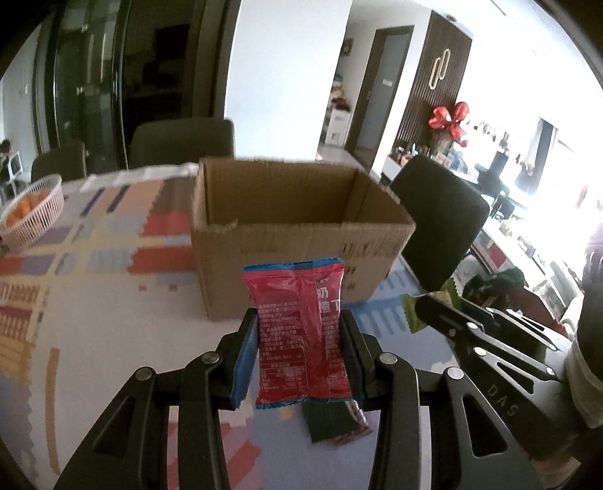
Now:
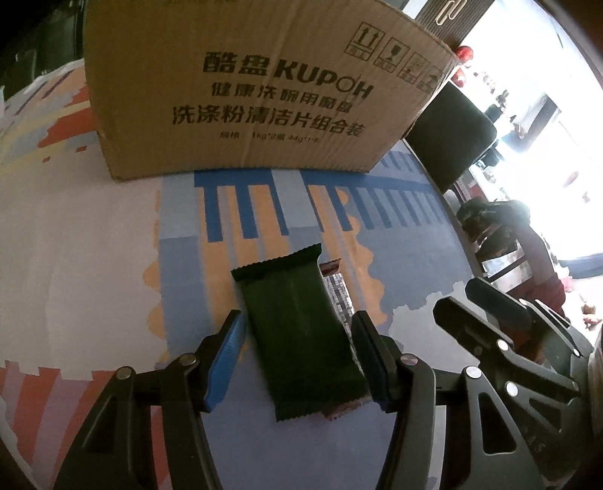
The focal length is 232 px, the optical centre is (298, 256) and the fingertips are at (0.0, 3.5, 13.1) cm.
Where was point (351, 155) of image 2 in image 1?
[352, 296]
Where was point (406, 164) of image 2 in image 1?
[399, 281]
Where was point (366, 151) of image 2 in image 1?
[362, 291]
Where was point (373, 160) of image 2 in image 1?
[370, 292]
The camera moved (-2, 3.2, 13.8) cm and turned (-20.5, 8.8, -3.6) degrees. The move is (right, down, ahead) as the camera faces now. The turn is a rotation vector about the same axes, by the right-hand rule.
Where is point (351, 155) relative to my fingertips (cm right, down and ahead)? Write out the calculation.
Same point in image 1: (352, 296)
Lens distortion: too large to triangulate
Depth by eye ≈ 18.3 cm
Right of the camera ≈ 4.5 cm
Down from the camera ≈ -8.7 cm
Offset = (right, down, depth) - fingertips = (4.5, -8.7, 18.3) - (0.0, 3.5, 13.1) = (4.5, -12.2, 5.2) cm
Between the fingers? no
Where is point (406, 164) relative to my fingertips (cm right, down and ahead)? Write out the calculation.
Same point in image 1: (399, 281)
Lens distortion: too large to triangulate
Depth by eye ≈ 26.5 cm
Right of the camera ≈ 14.1 cm
Down from the camera ≈ -12.1 cm
Offset = (right, down, depth) - fingertips = (14.1, -12.1, 26.5) - (0.0, 3.5, 13.1) = (14.1, -15.6, 13.4) cm
Between the fingers? no
